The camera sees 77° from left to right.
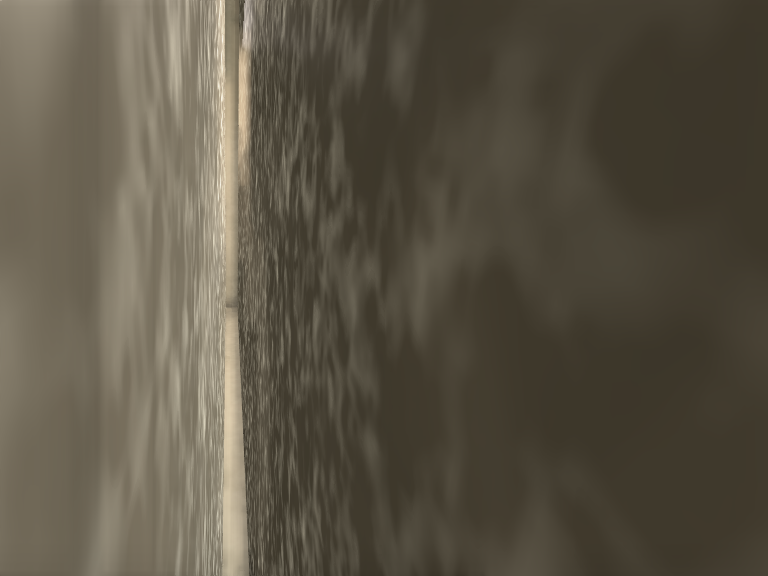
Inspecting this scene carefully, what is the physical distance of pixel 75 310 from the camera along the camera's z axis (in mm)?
79

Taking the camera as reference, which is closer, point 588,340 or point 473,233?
point 588,340

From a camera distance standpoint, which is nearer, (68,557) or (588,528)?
(68,557)

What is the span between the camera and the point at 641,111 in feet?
0.309

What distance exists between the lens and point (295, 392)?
58.3 centimetres

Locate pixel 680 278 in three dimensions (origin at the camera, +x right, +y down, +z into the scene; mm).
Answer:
(53, -2, 86)

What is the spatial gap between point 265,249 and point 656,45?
101.1cm

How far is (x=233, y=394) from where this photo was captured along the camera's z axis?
305.5 centimetres

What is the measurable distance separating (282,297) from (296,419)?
210 millimetres

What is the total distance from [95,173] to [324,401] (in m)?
0.336

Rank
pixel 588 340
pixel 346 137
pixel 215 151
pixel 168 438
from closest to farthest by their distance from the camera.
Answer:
pixel 588 340 < pixel 168 438 < pixel 346 137 < pixel 215 151

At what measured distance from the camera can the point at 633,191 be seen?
0.096m

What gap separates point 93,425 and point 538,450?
102mm

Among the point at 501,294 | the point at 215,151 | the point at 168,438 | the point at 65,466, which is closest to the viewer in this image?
the point at 65,466

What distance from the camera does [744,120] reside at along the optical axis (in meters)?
0.075

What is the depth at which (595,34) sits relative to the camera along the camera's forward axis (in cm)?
10.6

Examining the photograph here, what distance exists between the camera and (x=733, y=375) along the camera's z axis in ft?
0.253

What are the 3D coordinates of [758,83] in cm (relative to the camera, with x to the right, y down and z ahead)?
(5.7, -3.1, 7.3)

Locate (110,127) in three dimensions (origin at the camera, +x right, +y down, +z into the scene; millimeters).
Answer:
(-58, -34, 102)

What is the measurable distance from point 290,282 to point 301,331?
0.372 feet

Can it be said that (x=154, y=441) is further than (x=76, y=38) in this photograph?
Yes

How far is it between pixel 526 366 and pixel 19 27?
4.78 inches

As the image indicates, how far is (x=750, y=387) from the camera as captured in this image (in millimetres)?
75
